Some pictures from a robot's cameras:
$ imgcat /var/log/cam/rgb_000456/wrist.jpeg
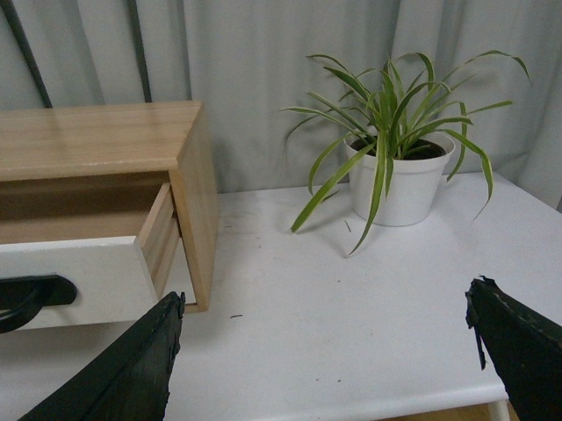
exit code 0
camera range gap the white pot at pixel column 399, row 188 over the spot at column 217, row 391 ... 19 cm
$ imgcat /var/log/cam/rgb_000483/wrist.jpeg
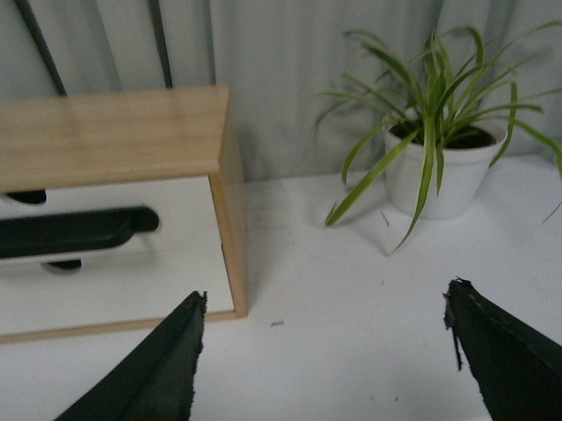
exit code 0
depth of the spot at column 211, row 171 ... 31 cm
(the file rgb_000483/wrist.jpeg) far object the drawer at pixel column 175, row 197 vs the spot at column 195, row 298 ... the drawer at pixel column 175, row 197
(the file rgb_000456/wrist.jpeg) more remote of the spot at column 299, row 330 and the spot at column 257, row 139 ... the spot at column 257, row 139
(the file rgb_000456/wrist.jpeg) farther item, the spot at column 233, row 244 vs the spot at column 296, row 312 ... the spot at column 233, row 244
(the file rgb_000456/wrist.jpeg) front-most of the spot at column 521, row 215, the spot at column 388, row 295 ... the spot at column 388, row 295
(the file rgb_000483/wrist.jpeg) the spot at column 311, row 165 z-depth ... 69 cm
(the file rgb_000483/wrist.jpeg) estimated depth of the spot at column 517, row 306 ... 42 cm
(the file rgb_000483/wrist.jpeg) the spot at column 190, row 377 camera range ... 9 cm
